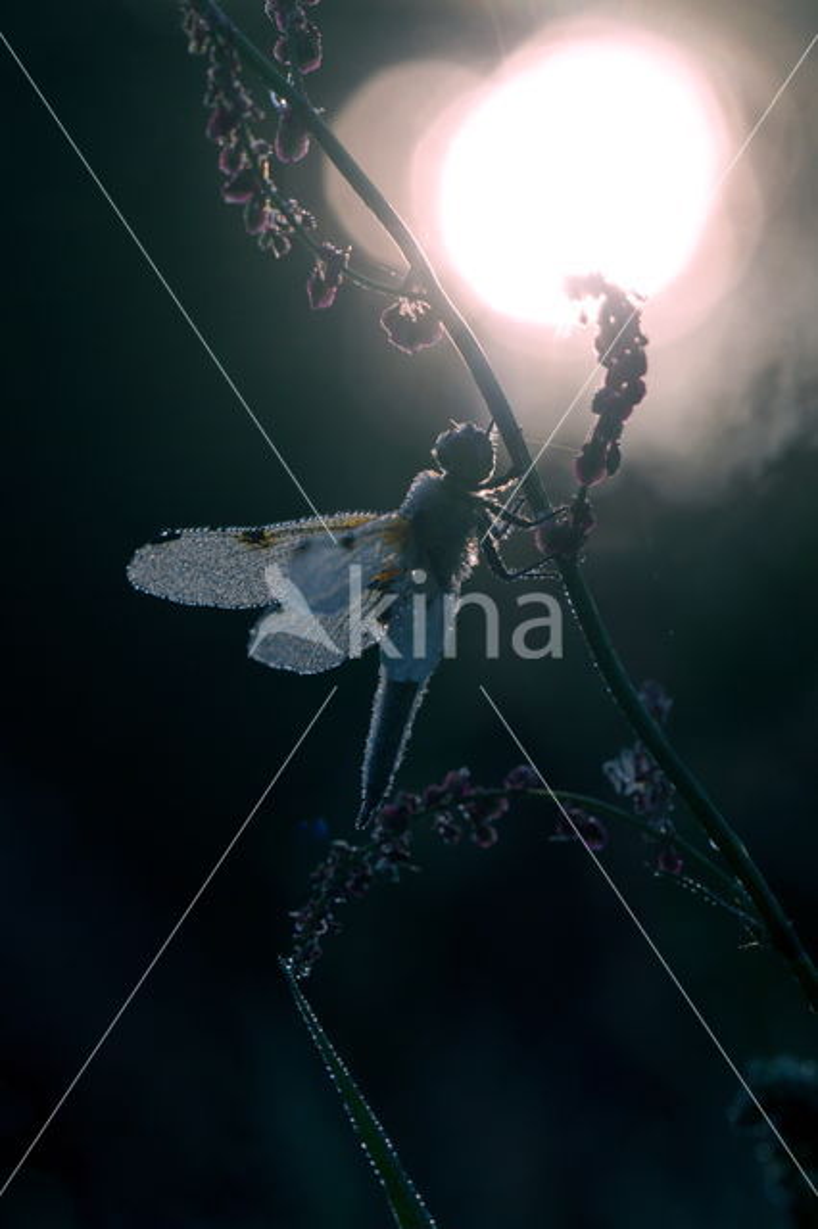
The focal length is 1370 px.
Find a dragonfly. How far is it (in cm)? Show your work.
Location: (354, 584)
Edges: (139, 588), (542, 519)
Size in pixels = sqrt((542 - 139)**2 + (588 - 519)**2) = 409 px
Physical size ~ 4.3 cm
Distance from the camera = focal length * physical size / size in pixels = 1370 * 4.3 / 409 = 14.4 cm
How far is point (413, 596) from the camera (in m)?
0.14
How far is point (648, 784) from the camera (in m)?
0.11
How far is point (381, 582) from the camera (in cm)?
14.5
